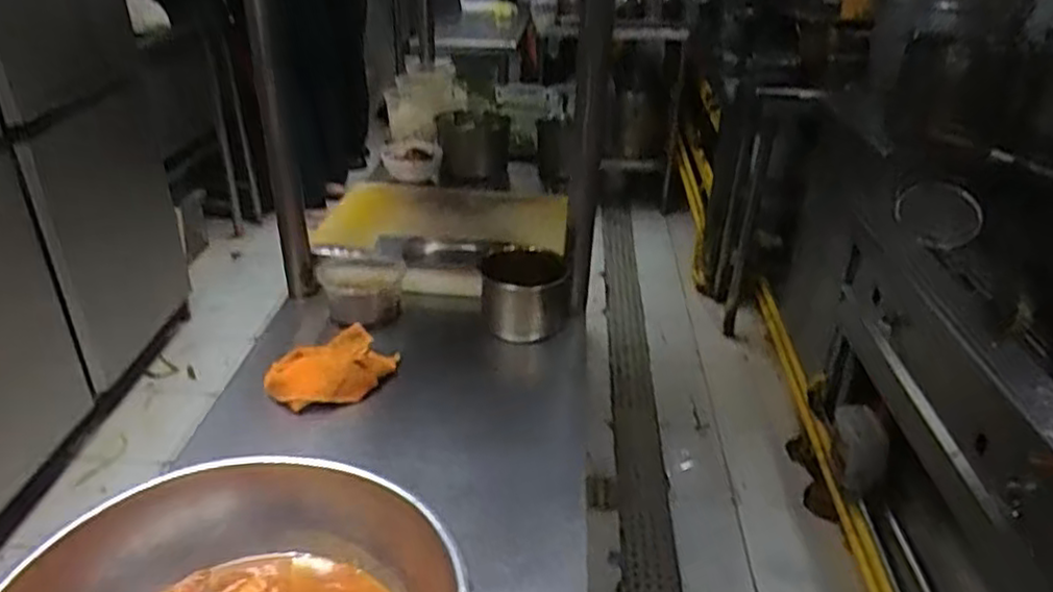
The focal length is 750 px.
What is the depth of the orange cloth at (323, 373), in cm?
89.1
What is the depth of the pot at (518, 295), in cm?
105.0
